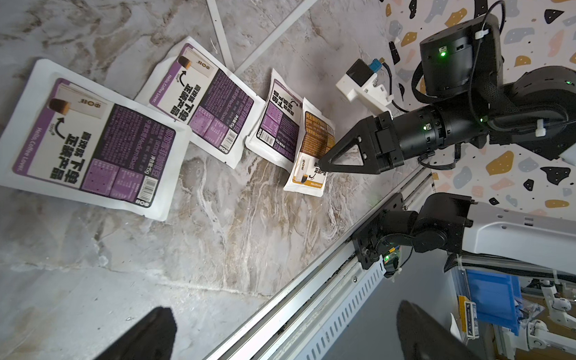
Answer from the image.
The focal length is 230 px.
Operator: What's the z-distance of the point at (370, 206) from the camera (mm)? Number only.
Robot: 469
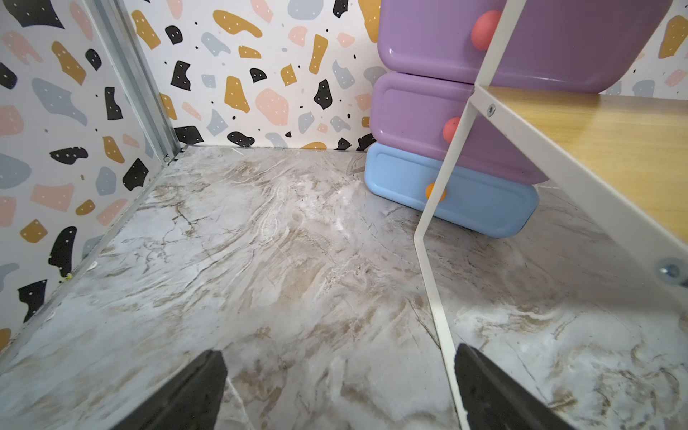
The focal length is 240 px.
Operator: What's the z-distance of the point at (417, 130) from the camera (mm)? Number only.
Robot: 274
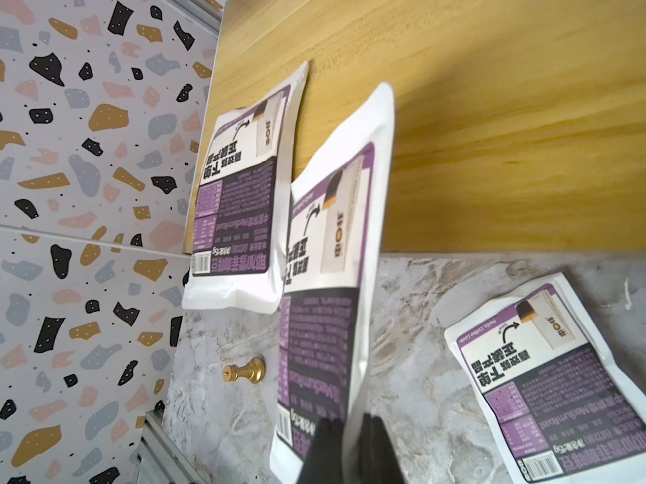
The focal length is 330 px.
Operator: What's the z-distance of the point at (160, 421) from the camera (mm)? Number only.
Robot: 629
